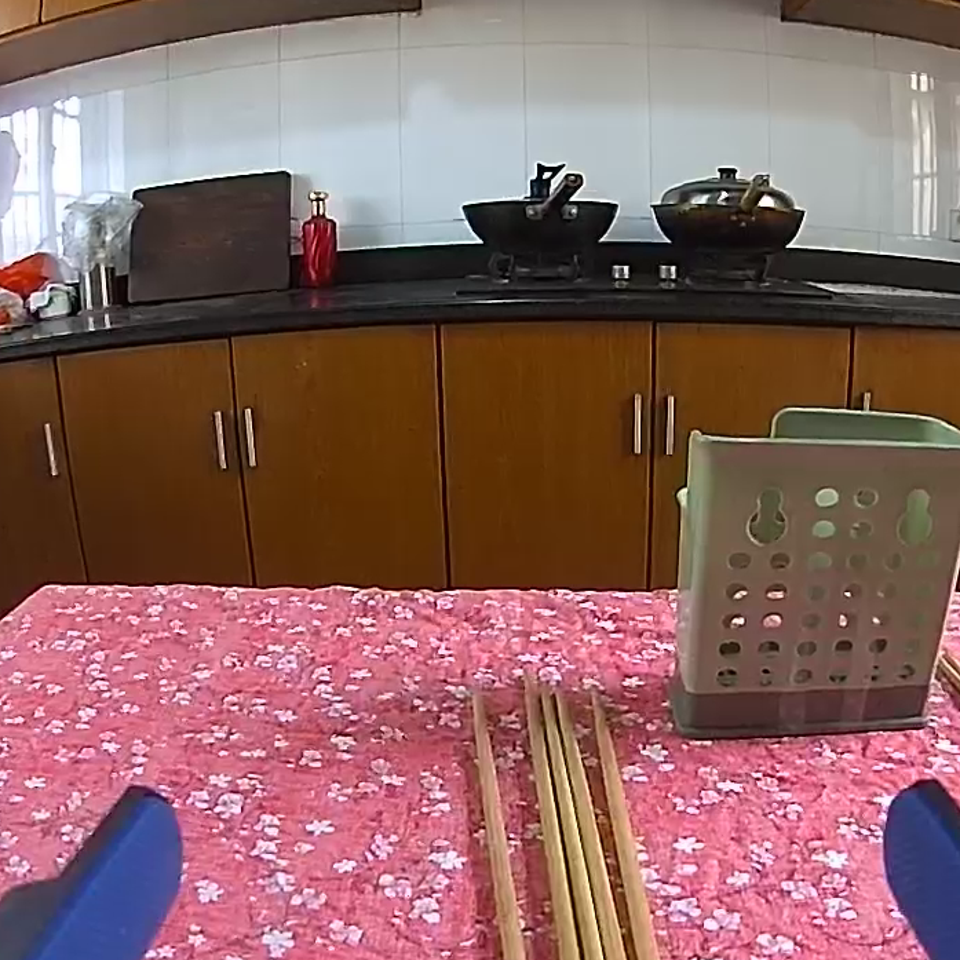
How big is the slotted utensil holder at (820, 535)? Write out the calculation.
Real span ≈ 15.1 cm
Edges: (822, 732), (834, 410)
Span in the image = √((834 − 822)² + (732 − 410)²) = 322 px
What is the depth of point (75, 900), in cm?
7.8
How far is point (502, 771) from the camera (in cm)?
35.1
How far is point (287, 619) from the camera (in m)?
0.490
